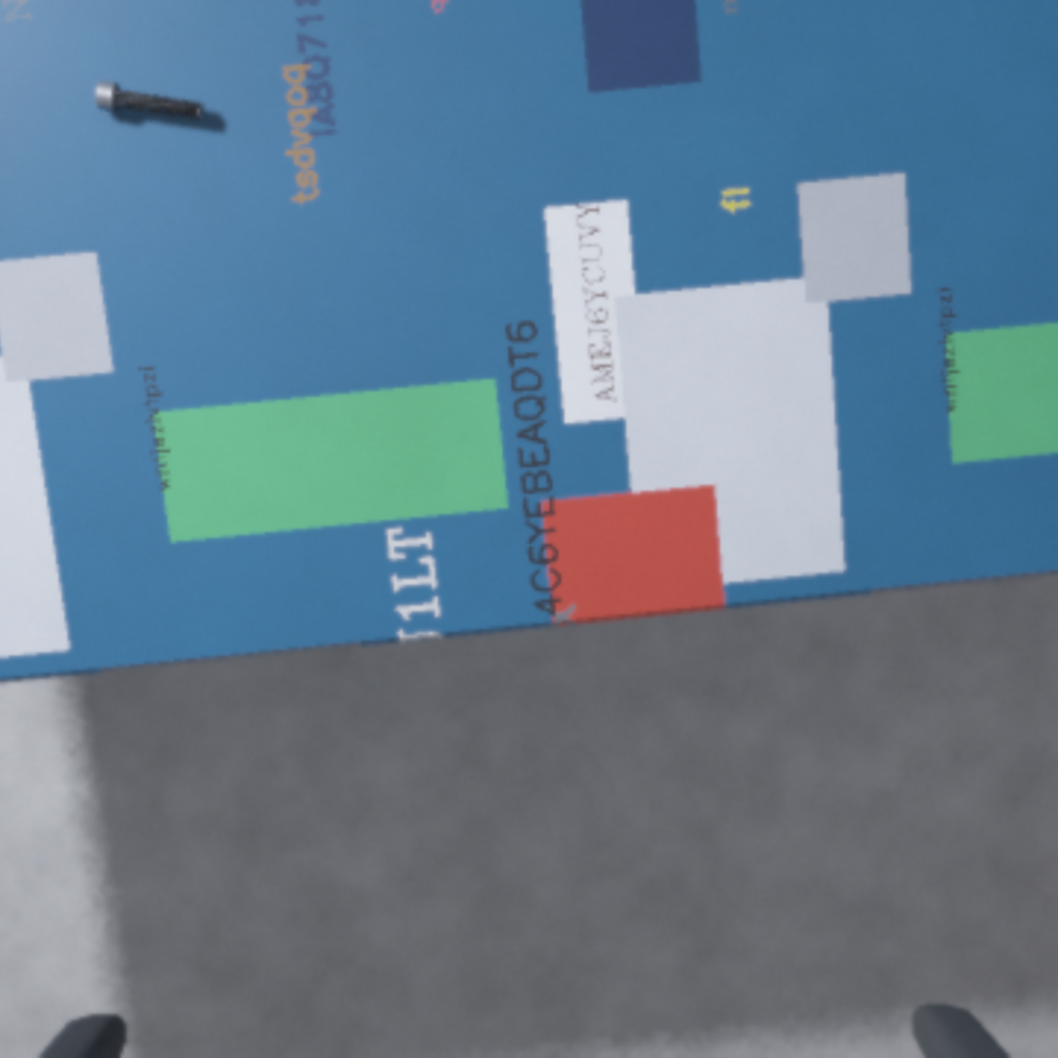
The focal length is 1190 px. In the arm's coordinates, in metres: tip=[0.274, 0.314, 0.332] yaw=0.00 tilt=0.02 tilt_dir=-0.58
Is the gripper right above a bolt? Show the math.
Bolt: at (160, 104)
Where the gripper would land: (505, 594)
Offset right in the image ≈ -0.094 m
Offset up in the image ≈ 0.138 m
Image right, in the arm's axes = (cos(yaw), sin(yaw)) = (cos(0.00), sin(0.00)) = (1.000, 0.000)
Image up, in the arm's axes = (-sin(yaw), cos(yaw)) = (0.000, 1.000)
Move = offset right × image right + offset up × image up = -0.094 × (1.000, 0.000) + 0.138 × (0.000, 1.000) = (-0.094, 0.138) m
Goal = tip + move = (0.274, 0.314) + (-0.094, 0.138) = (0.180, 0.452) m
Distance to move = √((-0.094)² + 0.138²) = 0.167 m
Lined up (within 0.02 m)? 0.167 ≥ 0.02, so no
